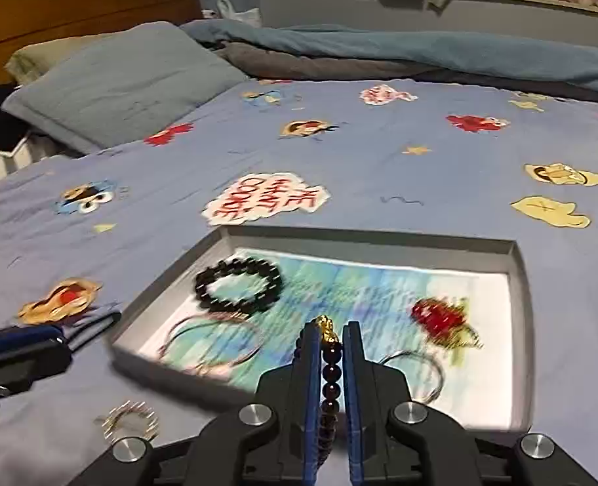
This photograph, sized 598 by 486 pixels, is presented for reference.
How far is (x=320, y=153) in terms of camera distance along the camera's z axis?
0.654 meters

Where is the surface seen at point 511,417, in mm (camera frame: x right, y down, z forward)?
(126, 106, 202)

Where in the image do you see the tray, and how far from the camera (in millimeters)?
(366, 235), 363 millimeters

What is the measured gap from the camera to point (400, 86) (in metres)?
1.021

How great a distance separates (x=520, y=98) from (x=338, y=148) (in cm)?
59.0

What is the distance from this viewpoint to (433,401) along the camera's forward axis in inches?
9.01

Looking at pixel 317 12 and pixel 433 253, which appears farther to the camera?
pixel 317 12

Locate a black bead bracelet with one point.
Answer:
[238,283]

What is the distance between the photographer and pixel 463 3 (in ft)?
5.918

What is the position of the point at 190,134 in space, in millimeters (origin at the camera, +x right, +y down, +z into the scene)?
(-229, -226, 804)

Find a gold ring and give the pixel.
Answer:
(130, 418)

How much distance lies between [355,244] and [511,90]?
92.9 centimetres

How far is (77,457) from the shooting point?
22.1cm

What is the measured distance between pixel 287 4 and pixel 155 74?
1592mm

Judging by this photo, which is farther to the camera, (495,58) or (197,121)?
(495,58)

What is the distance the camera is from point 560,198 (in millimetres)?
430

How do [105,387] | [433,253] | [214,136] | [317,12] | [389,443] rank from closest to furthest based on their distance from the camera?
[389,443] → [105,387] → [433,253] → [214,136] → [317,12]

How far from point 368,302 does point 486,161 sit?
365mm

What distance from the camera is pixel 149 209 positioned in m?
0.535

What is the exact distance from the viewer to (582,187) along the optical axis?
1.468 feet

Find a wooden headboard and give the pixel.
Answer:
(4,18)
